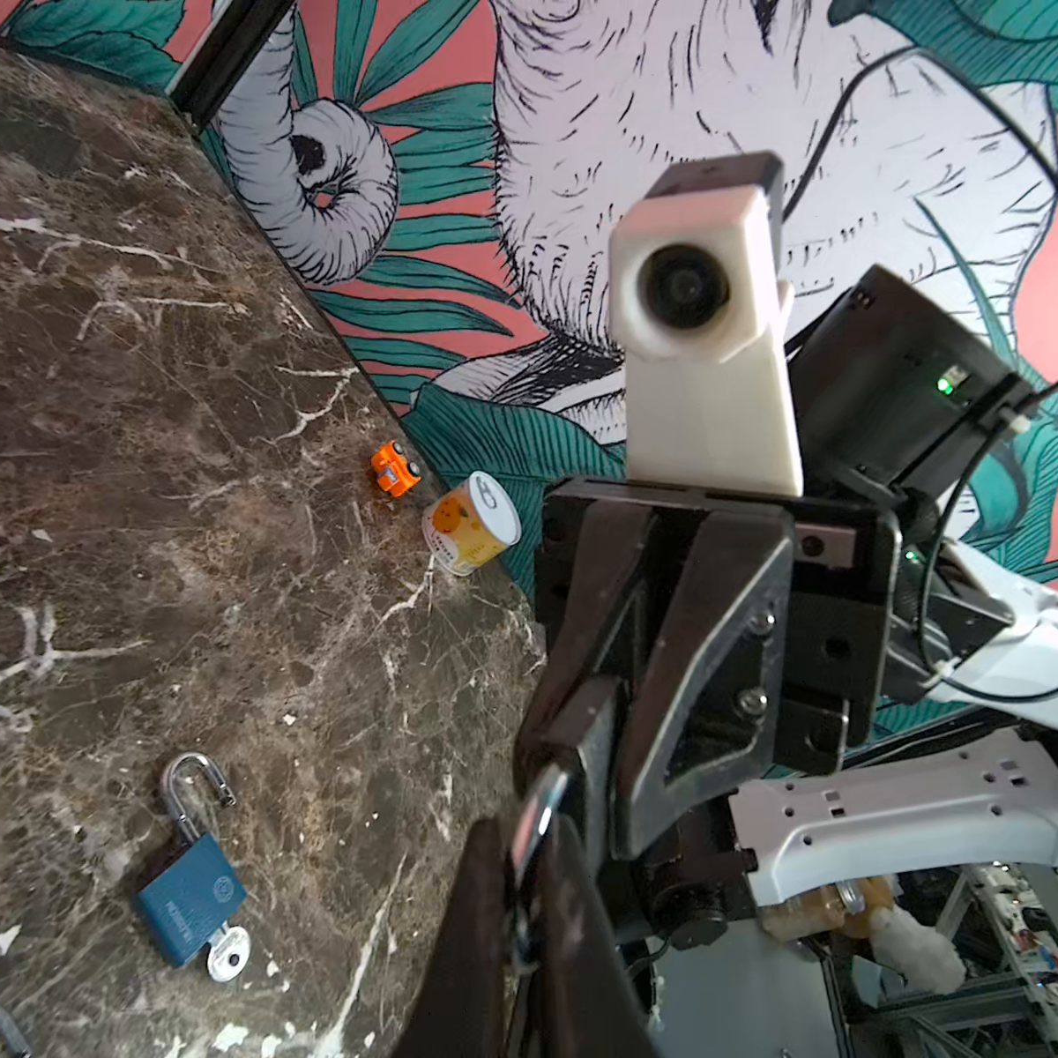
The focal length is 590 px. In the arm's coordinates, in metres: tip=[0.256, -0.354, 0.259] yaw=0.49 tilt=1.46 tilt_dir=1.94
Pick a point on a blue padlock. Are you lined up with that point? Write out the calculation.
Blue padlock: pixel (194, 894)
Spot straight below the gripper: below the image
Offset right in the image ~ 0.045 m
Offset up in the image ~ 0.074 m
Image right, in the arm's axes = (cos(yaw), sin(yaw)) = (cos(0.49), sin(0.49)) = (0.882, 0.471)
Image up, in the arm's axes = (-sin(yaw), cos(yaw)) = (-0.471, 0.882)
Move = offset right * image right + offset up * image up = 0.045 * (0.882, 0.471) + 0.074 * (-0.471, 0.882) = (0.005, 0.086) m
Target = tip + move = (0.256, -0.354) + (0.005, 0.086) = (0.261, -0.268) m
Length of the move = sqrt(0.005**2 + 0.086**2) = 0.086 m
Lined up (within 0.02 m)? 0.086 >= 0.02, so no
